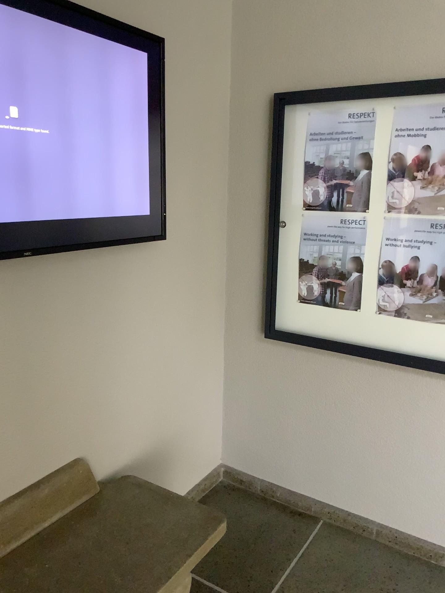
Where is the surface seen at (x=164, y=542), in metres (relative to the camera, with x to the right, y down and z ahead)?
(-0.18, 0.82, 1.60)

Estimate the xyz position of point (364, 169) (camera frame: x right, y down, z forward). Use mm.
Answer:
(595, -506, 2062)

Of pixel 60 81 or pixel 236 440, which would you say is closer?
pixel 60 81

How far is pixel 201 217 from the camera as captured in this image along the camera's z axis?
2.32m

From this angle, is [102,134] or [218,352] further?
[218,352]

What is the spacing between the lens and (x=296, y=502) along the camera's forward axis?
2.47 metres

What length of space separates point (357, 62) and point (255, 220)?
2.63 ft

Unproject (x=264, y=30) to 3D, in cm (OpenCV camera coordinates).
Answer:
(19, -116, 220)

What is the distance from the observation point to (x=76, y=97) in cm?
152

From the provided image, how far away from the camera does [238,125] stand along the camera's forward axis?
2.35m

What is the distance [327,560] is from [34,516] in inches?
49.7

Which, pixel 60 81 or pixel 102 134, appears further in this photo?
pixel 102 134

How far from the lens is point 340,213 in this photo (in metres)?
2.15

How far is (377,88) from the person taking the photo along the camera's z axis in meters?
1.97

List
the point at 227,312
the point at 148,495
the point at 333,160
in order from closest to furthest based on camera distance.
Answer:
the point at 148,495
the point at 333,160
the point at 227,312

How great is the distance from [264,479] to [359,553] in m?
0.60

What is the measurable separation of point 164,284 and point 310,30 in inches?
49.2

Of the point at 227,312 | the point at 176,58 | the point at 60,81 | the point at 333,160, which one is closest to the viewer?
the point at 60,81

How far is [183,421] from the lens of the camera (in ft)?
7.91

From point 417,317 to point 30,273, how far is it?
4.90ft

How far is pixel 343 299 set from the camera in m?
2.22

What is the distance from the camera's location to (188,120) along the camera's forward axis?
2.11 meters

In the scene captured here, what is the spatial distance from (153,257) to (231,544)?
1.33m
